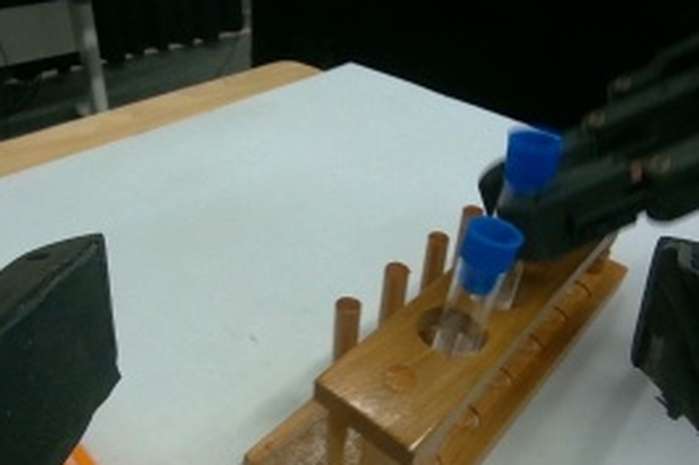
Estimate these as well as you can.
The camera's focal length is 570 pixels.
Q: Estimate the physical length of the blue-capped test tube located at [492, 235] from the picture. Report lengths in centimetres. Round it.
A: 4 cm
Q: So how far away from us is the blue-capped test tube located at [492, 235] in this picture? Report lengths in centimetres. Round it.
A: 17 cm
